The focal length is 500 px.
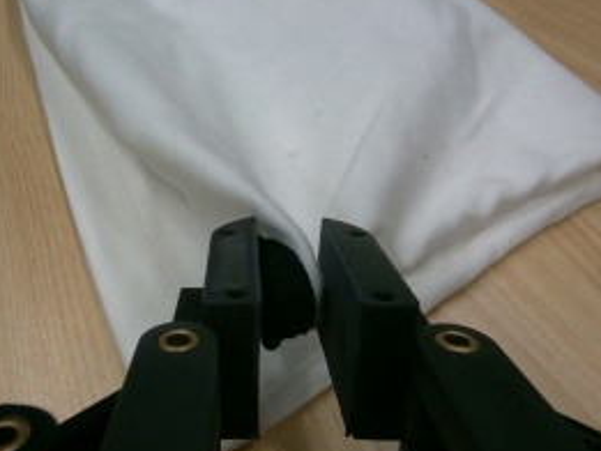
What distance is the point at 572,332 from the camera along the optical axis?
13.9cm

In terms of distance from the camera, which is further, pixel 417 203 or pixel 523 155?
pixel 523 155

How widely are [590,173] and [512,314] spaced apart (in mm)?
61

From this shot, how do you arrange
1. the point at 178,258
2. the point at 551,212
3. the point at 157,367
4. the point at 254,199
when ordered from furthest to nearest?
the point at 551,212, the point at 178,258, the point at 254,199, the point at 157,367

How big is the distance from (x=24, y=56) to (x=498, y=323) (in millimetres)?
216

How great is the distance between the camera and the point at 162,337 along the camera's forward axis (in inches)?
2.65

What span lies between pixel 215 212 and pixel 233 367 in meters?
0.052

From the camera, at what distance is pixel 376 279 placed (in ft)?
0.260

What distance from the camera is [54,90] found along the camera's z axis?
18.3cm

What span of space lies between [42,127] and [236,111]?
2.99 inches

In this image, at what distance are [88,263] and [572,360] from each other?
13.1 cm

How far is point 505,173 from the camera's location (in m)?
0.154

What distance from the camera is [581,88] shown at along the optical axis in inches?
7.61

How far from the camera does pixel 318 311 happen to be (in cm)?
9.3

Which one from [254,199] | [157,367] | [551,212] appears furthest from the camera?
[551,212]

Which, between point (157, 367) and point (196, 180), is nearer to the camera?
point (157, 367)

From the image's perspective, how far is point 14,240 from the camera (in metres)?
0.147

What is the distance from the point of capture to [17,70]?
0.204 meters

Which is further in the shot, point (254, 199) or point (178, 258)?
point (178, 258)

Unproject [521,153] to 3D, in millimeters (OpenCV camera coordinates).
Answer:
(69, -23, 168)

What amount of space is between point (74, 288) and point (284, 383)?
7.2 centimetres

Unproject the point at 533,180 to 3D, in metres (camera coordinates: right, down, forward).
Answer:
(0.069, -0.013, 0.159)

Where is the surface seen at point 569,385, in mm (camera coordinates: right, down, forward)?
(65, 39, 130)
